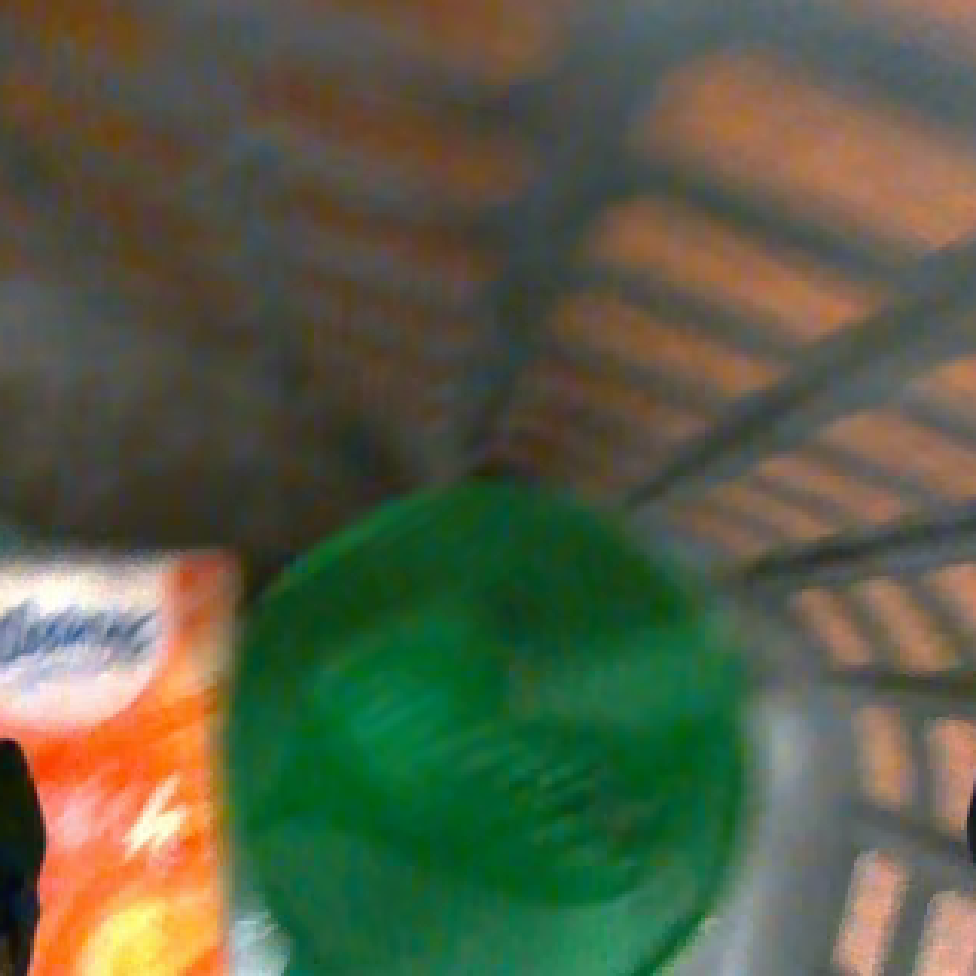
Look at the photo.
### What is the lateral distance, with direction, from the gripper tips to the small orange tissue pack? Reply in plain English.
7 centimetres to the left, approximately.

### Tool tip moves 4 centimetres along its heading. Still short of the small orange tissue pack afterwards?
yes

